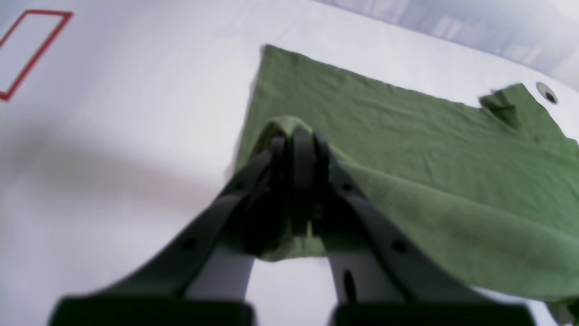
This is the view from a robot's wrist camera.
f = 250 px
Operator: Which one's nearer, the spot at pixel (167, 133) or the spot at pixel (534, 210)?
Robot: The spot at pixel (167, 133) is closest.
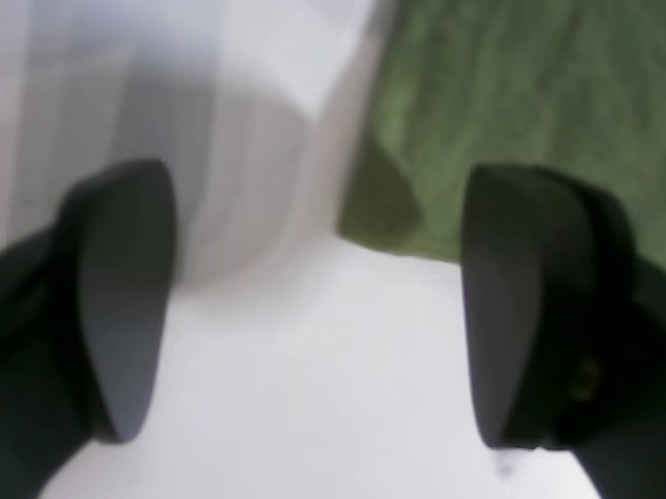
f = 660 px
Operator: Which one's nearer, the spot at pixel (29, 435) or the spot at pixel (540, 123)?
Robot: The spot at pixel (29, 435) is closest.
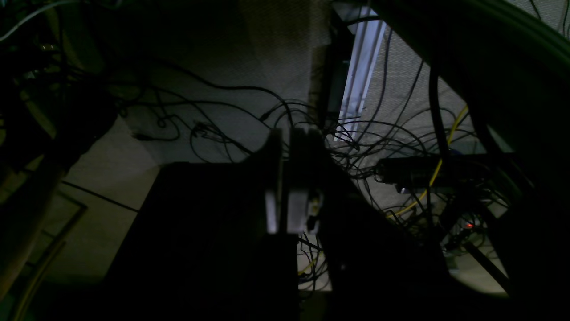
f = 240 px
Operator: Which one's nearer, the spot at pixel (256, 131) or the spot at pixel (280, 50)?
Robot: The spot at pixel (280, 50) is closest.
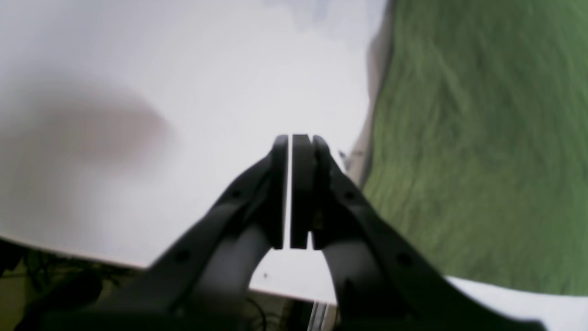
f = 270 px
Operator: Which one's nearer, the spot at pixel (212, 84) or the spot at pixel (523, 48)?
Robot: The spot at pixel (212, 84) is closest.
